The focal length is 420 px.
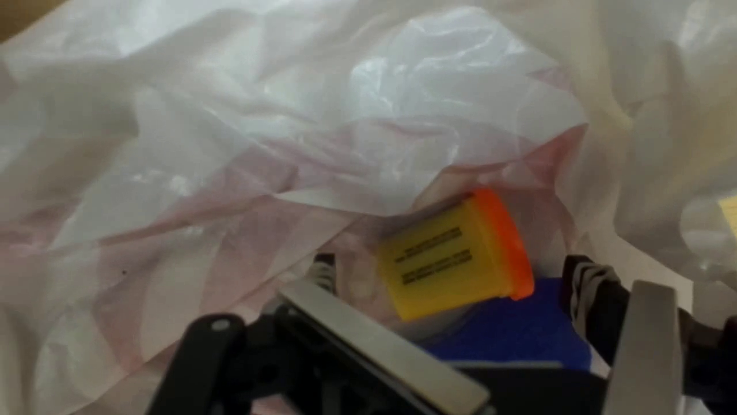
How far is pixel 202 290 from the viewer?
0.183 m

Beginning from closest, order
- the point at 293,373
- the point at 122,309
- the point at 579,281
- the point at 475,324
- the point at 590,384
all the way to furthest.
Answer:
1. the point at 590,384
2. the point at 293,373
3. the point at 579,281
4. the point at 122,309
5. the point at 475,324

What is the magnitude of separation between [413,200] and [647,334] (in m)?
0.093

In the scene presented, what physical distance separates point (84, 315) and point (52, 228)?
1.81 inches

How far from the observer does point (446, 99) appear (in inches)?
6.42

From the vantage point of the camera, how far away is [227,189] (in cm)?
16.0

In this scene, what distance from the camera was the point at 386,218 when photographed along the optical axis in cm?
19.6

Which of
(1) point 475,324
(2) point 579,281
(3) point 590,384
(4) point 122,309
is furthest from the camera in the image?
(1) point 475,324

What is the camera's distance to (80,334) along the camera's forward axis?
179mm

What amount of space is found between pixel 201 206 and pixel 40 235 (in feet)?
0.186

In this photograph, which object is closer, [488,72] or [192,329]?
[192,329]

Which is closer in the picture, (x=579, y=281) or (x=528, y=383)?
(x=528, y=383)

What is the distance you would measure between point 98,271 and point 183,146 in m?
0.071

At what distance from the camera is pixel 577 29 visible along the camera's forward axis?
0.563 feet

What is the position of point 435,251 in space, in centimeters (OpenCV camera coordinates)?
(2.8, 1.8, 17.9)

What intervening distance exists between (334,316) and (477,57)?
11.2 centimetres

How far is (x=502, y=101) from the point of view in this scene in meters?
0.166

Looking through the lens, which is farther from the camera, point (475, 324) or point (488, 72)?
point (475, 324)

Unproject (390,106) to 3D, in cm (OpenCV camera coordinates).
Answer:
(0.8, -3.9, 16.1)

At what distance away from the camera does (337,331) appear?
0.314 ft

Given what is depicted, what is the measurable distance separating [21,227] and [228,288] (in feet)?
0.252

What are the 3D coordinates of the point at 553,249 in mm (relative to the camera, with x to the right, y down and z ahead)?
(95, 20, 219)

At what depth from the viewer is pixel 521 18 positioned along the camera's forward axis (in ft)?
0.545
